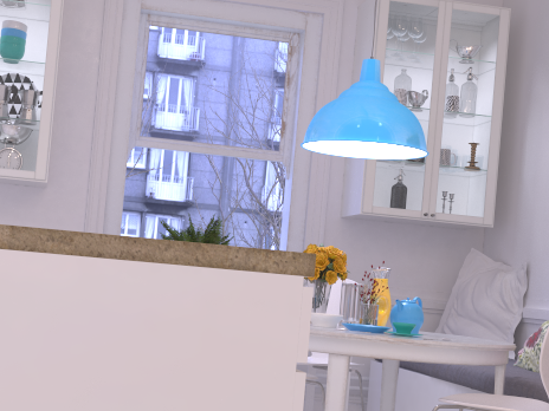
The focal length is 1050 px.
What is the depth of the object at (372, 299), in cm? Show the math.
Edges: (379, 266), (380, 325)
Physical span ≈ 24.4 cm
Span in the image = √((380 - 379)² + (325 - 266)²) = 59 px
Depth = focal length × physical span / span in the image = 1050 × 24.4 / 59 = 434.2 cm
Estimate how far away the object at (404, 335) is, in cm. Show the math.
Edges: (383, 333), (422, 334)
Physical span ≈ 14.7 cm
Span in the image = √((422 - 383)² + (334 - 333)²) = 39 px
Depth = focal length × physical span / span in the image = 1050 × 14.7 / 39 = 395.8 cm
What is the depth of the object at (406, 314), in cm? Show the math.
Edges: (408, 298), (408, 336)
Physical span ≈ 15.6 cm
Span in the image = 336 - 298 = 38 px
Depth = focal length × physical span / span in the image = 1050 × 15.6 / 38 = 431.1 cm
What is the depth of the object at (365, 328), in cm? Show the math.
Edges: (341, 324), (389, 329)
Physical span ≈ 18.9 cm
Span in the image = √((389 - 341)² + (329 - 324)²) = 48 px
Depth = focal length × physical span / span in the image = 1050 × 18.9 / 48 = 413.4 cm
